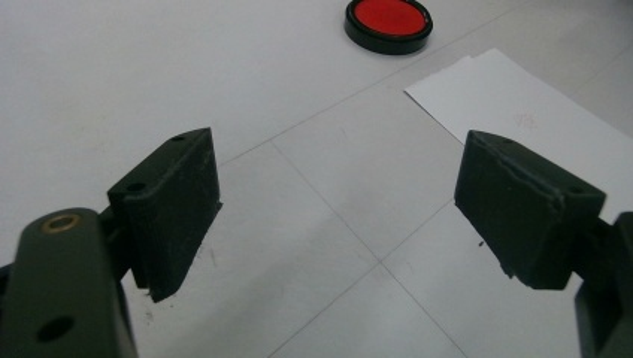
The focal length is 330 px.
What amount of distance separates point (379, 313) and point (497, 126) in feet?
0.491

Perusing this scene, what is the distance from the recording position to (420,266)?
155 mm

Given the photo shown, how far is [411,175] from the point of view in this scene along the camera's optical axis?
18.5 centimetres

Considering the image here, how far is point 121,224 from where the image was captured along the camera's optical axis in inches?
2.78

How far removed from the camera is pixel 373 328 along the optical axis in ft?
0.451

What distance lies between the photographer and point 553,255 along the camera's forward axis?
7.2cm

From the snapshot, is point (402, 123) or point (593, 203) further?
point (402, 123)

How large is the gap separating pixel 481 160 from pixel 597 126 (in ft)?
0.650

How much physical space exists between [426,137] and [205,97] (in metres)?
0.141

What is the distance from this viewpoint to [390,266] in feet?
0.504

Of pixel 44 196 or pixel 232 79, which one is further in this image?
pixel 232 79

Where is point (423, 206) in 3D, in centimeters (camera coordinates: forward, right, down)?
(17.4, 5.7, 1.5)

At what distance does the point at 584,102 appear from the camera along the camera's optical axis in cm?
23.3

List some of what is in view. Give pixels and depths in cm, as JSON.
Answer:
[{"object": "paper", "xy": [523, 118], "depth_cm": 21.8}, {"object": "disc", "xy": [388, 23], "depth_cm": 24.8}]

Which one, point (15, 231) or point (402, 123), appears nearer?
point (15, 231)

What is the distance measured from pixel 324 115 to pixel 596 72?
0.746ft

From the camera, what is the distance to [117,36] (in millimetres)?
230

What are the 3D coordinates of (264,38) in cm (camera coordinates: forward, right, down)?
(24.3, -3.9, -10.7)
